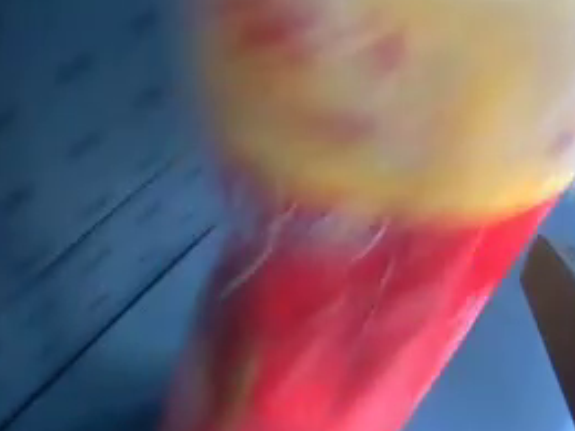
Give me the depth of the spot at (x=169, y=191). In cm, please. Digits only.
24.2
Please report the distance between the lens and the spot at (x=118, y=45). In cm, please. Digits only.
17.7
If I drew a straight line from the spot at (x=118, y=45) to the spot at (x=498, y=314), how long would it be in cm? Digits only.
18.8
